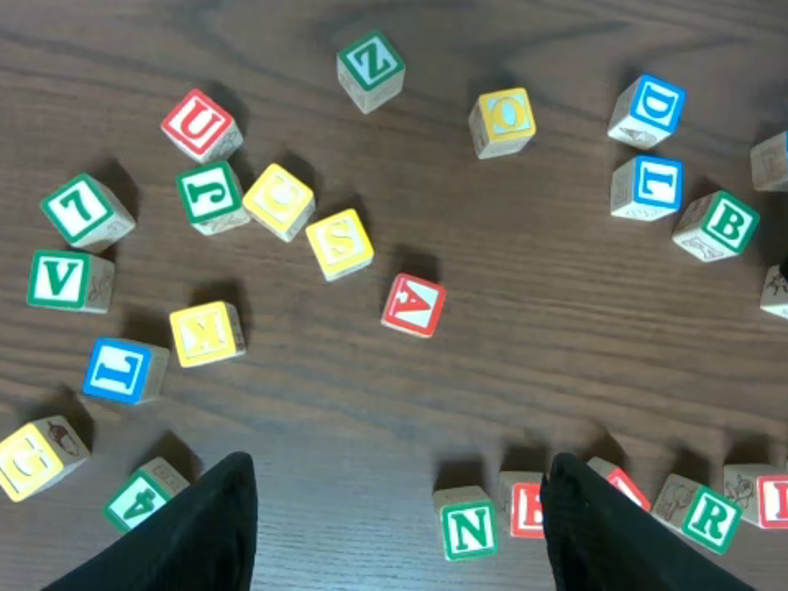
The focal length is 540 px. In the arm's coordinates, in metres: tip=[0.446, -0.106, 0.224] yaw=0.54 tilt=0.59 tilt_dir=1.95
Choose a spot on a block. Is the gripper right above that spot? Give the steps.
Block: pixel (40, 453)
Spot straight below the gripper: (352, 399)
Offset right in the picture: about -0.161 m
Offset up in the picture: about -0.028 m
Picture right, in the arm's axes = (cos(yaw), sin(yaw)) = (cos(0.54), sin(0.54)) = (0.858, 0.514)
Picture up, in the arm's axes = (-sin(yaw), cos(yaw)) = (-0.514, 0.858)
Move = offset right * picture right + offset up * picture up = -0.161 * (0.858, 0.514) + (-0.028) * (-0.514, 0.858) = (-0.124, -0.107) m
New position = tip + move = (0.446, -0.106) + (-0.124, -0.107) = (0.322, -0.213) m
Length of the move = sqrt((-0.124)^2 + (-0.107)^2) = 0.164 m
Lined up (within 0.02 m)? 0.164 >= 0.02, so no
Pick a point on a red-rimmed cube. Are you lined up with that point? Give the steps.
Red-rimmed cube: pixel (412, 304)
Spot straight below the gripper: (352, 399)
Offset right in the picture: about 0.031 m
Offset up in the picture: about 0.054 m
Picture right, in the arm's axes = (cos(yaw), sin(yaw)) = (cos(0.54), sin(0.54)) = (0.858, 0.514)
Picture up, in the arm's axes = (-sin(yaw), cos(yaw)) = (-0.514, 0.858)
Move = offset right * picture right + offset up * picture up = 0.031 * (0.858, 0.514) + 0.054 * (-0.514, 0.858) = (-0.001, 0.062) m
New position = tip + move = (0.446, -0.106) + (-0.001, 0.062) = (0.445, -0.044) m
Length of the move = sqrt((-0.001)^2 + 0.062^2) = 0.062 m
Lined up (within 0.02 m)? 0.062 >= 0.02, so no
